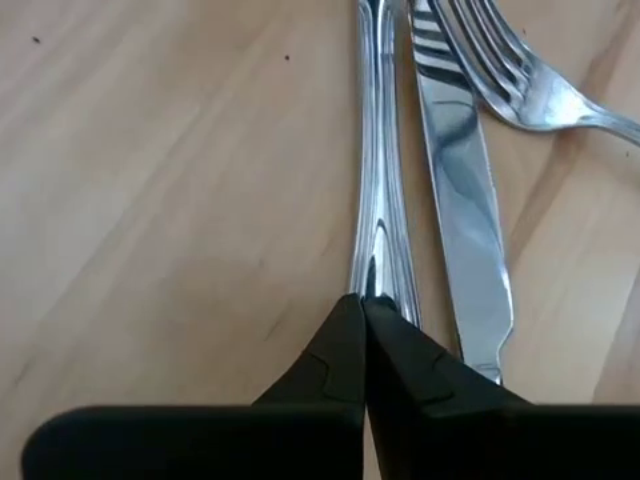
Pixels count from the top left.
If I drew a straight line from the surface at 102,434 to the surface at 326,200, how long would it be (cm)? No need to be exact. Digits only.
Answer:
8
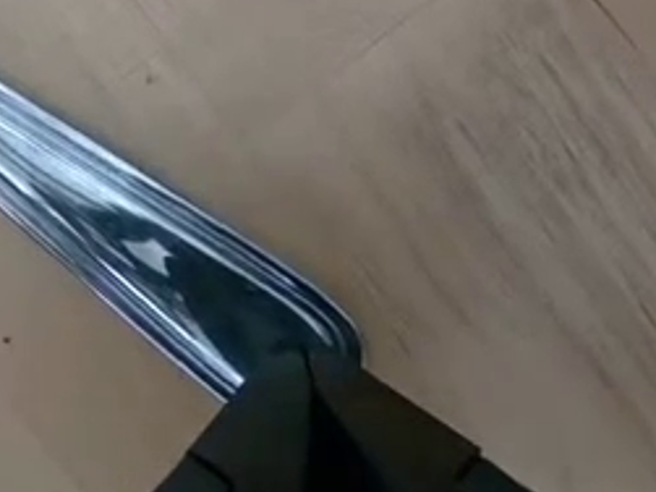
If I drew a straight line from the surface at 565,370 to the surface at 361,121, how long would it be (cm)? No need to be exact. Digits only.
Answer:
4
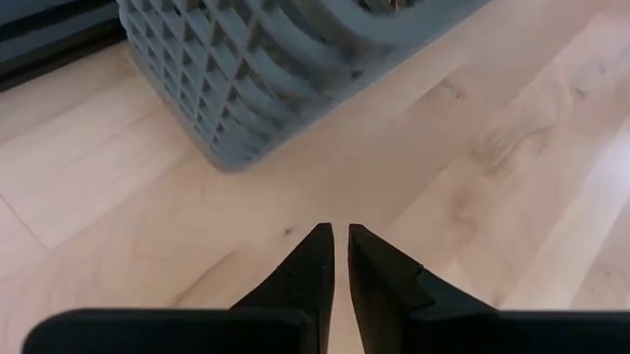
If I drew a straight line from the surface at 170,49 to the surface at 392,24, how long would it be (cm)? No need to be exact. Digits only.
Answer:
8
